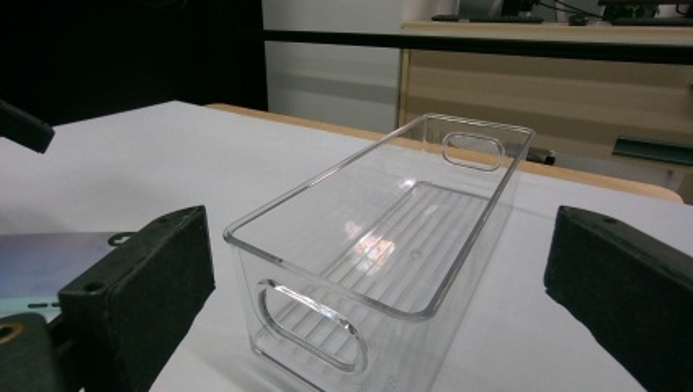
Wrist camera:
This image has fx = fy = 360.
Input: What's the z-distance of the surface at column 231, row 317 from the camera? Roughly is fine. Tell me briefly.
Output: Approximately 208 mm.
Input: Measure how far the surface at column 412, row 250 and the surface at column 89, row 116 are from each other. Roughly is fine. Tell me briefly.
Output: Estimated: 1386 mm.
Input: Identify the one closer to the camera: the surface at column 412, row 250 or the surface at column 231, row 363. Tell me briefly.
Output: Closer: the surface at column 231, row 363
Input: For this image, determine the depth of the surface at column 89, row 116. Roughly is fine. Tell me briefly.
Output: It's 1230 mm away.
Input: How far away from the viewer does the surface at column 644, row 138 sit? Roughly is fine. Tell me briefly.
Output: 1134 mm, roughly.
